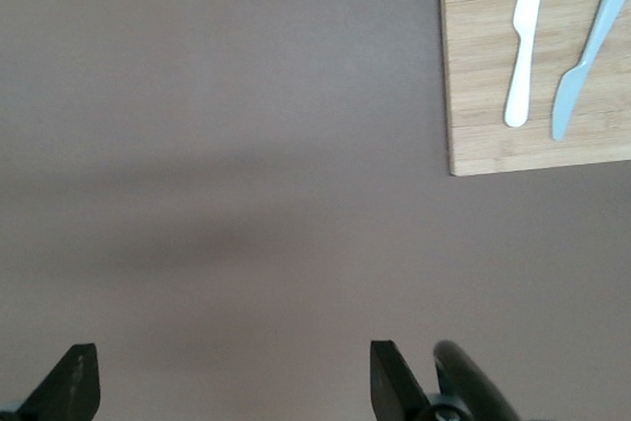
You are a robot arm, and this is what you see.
side-to-side offset of the board @ (476, 72) from fingertips
In millimeters, please. right by 241
find the forward offset of the board @ (476, 72) from the fingertips along the tool axis
In millimeters, please. 343
The board @ (476, 72): how far above or below the gripper axis, as the wrist camera sees it in millimeters? up by 137
